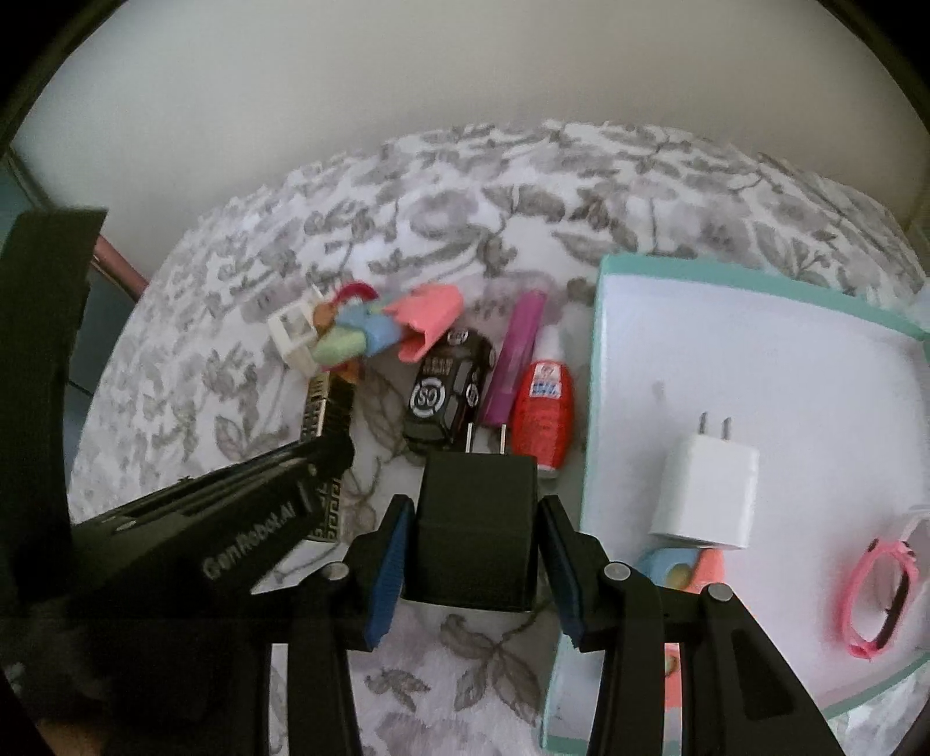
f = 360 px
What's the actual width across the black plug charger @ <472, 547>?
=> I'd put it at 0.037 m.
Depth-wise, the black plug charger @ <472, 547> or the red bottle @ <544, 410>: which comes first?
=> The black plug charger, I think.
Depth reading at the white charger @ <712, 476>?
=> Approximately 0.116 m.
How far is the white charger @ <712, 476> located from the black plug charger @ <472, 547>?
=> It comes to 0.096 m.
